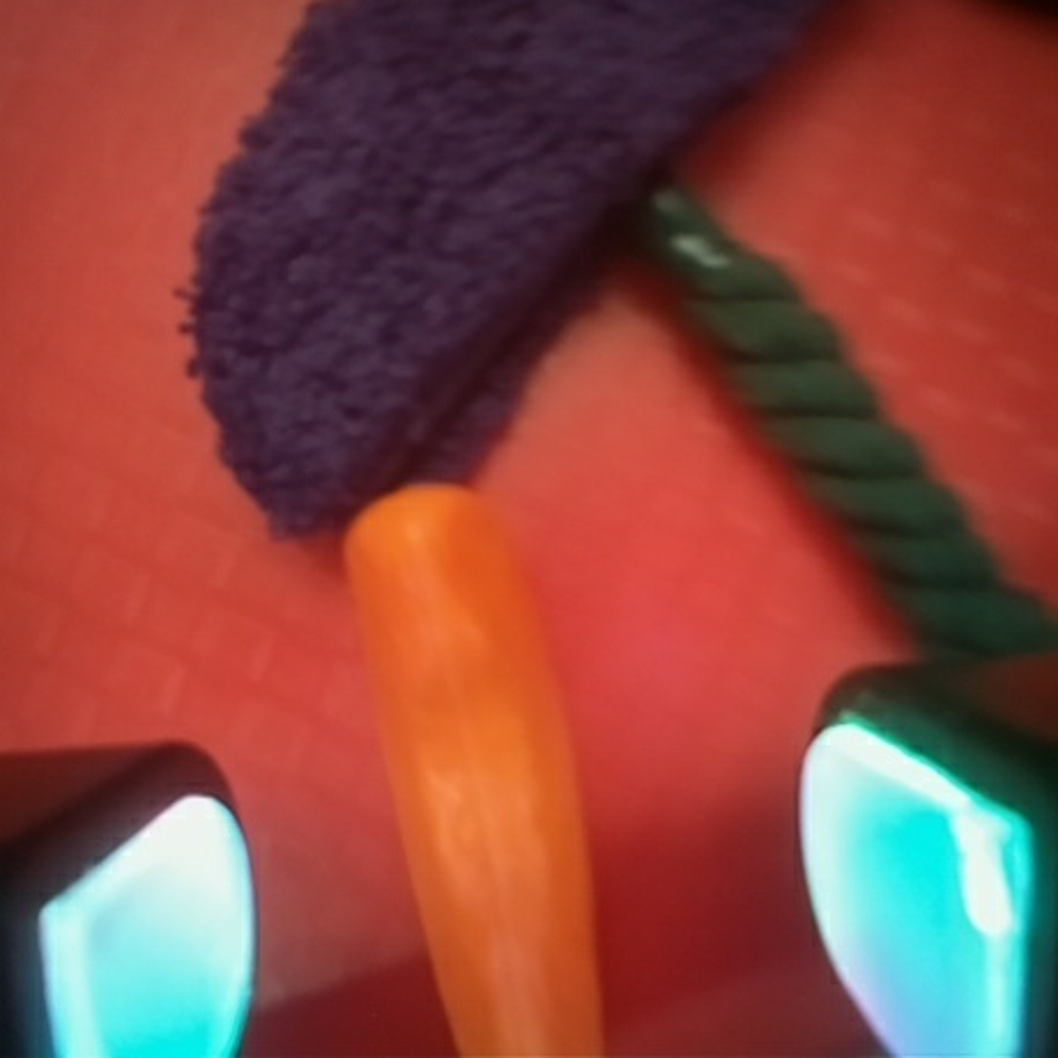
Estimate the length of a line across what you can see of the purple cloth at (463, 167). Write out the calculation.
Real size ~ 3.7 cm
Endpoints: (293, 40), (582, 257)
Size in pixels = sqrt((582 - 293)**2 + (257 - 40)**2) = 361 px
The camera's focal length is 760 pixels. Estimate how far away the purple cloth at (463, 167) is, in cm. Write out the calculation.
Depth = focal length * real size / size in pixels = 760 * 3.7 / 361 = 7.8 cm
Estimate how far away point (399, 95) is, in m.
0.073
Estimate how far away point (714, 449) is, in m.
0.089
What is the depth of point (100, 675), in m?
0.087
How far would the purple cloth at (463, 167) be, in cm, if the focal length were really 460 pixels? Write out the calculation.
Depth = focal length * real size / size in pixels = 460 * 3.7 / 361 = 4.7 cm
